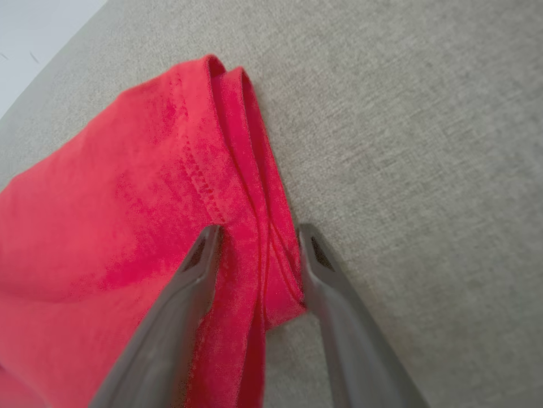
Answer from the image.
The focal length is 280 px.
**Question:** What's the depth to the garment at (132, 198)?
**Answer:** ~11.5 cm

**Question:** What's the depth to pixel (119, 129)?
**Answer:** ~11.8 cm

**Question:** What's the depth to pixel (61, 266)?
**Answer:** ~13.6 cm

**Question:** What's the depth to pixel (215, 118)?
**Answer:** ~10.2 cm

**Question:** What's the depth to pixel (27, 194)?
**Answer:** ~14.7 cm

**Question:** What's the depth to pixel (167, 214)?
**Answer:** ~11.0 cm

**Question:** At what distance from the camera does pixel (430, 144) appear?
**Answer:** ~8.1 cm

